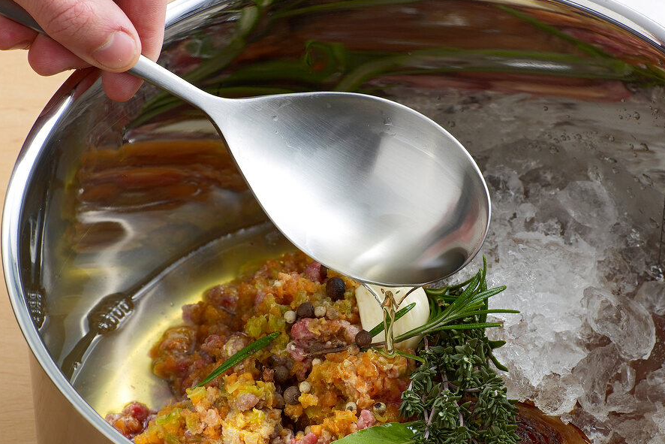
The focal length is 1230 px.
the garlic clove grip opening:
2.0 centimeters
